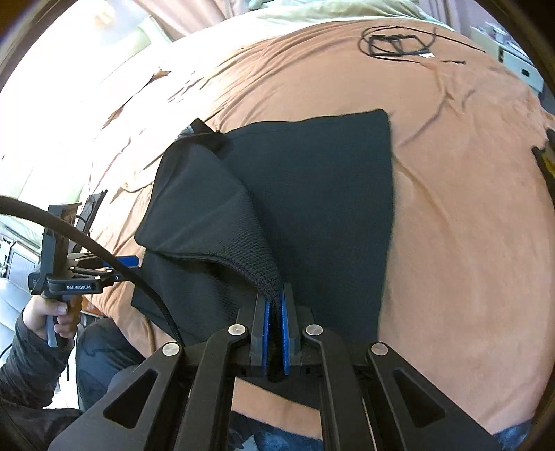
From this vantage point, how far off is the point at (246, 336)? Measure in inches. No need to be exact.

3 inches.

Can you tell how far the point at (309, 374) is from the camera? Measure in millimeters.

70 millimeters.

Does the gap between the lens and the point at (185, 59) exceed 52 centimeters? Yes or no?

Yes.

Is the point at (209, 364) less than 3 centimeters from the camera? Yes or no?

No.

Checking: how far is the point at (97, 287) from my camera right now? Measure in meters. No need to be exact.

0.23 meters.

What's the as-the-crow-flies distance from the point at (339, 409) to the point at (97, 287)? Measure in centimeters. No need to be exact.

33 centimeters.

